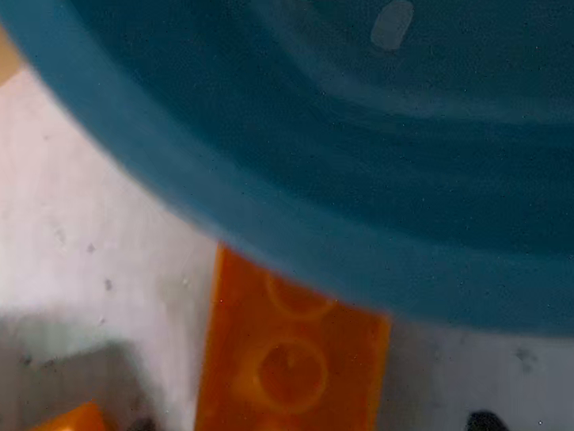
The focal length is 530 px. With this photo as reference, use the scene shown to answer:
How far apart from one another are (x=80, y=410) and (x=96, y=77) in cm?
9.1

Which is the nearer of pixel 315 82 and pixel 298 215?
pixel 298 215

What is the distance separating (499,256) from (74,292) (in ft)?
0.317

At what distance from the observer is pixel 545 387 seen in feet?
0.350

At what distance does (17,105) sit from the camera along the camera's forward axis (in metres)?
0.109

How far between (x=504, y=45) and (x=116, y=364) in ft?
0.316

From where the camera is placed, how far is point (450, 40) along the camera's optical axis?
0.309ft

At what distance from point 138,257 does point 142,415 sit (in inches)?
1.19

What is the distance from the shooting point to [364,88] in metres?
0.095

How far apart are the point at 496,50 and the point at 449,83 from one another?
1.0cm

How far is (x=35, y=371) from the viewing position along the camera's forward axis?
0.118m

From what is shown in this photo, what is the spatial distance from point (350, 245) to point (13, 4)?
30 mm

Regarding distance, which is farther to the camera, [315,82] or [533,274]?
[315,82]

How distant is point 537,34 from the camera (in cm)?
9.3

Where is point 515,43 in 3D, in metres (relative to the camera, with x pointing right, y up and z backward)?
(0.042, 0.030, -0.093)

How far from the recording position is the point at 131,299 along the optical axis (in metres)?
0.113

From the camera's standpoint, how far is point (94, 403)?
0.385 feet

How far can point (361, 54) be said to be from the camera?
0.096 metres

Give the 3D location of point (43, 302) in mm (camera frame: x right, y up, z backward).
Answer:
(-50, -16, -116)

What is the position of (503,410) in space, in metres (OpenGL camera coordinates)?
(0.042, -0.035, -0.109)
